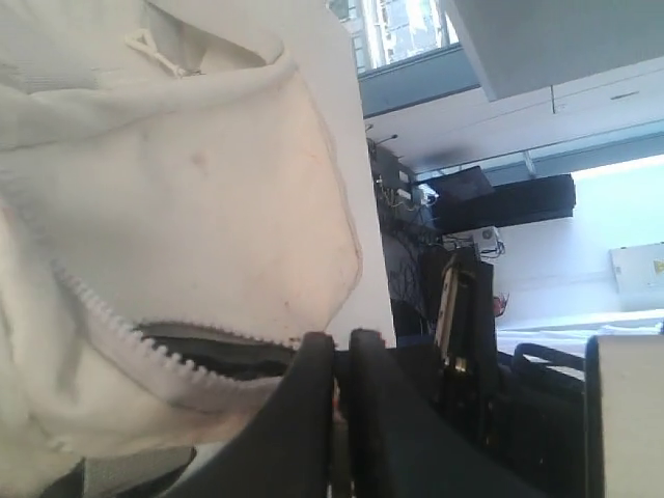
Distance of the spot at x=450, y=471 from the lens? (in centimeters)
From the lens, the spot at x=450, y=471 is about 6.5 cm away.

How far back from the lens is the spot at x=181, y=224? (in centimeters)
The depth of the spot at x=181, y=224 is 34.8 cm.

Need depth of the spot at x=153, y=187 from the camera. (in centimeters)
From where the picture was taken, the spot at x=153, y=187 is about 33.0 cm away.

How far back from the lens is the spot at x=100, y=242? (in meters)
The spot at x=100, y=242 is at a depth of 0.290 m.

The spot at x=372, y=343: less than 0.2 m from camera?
yep

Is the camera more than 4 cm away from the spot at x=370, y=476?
yep

